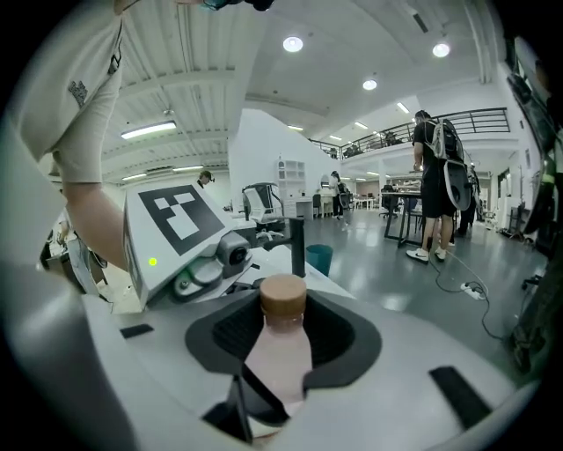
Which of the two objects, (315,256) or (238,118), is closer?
(315,256)

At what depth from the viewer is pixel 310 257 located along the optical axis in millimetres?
1084

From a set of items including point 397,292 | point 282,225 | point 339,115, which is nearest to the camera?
point 397,292

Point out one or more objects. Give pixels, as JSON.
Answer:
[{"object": "bottle", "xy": [281, 353]}]

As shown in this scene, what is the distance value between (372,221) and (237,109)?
4.25 metres

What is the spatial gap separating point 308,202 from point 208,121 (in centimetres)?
363.4

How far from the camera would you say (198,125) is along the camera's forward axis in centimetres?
243.7

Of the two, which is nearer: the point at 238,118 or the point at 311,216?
the point at 238,118

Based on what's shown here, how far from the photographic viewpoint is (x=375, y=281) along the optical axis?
3.362 ft

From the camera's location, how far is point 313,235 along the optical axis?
2.59 m

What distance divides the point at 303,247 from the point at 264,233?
205.2cm

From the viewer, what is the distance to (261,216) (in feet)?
6.81

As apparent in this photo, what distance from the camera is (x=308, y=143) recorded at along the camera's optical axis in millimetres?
4439

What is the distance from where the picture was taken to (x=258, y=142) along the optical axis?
347.7 cm

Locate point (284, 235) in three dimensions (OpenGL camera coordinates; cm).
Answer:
(2.0, -19.8, -268.3)

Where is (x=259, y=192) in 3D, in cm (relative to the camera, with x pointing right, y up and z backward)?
(-50.9, 69.3, -268.8)

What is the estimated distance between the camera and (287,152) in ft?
13.32

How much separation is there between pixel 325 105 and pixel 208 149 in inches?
246.96
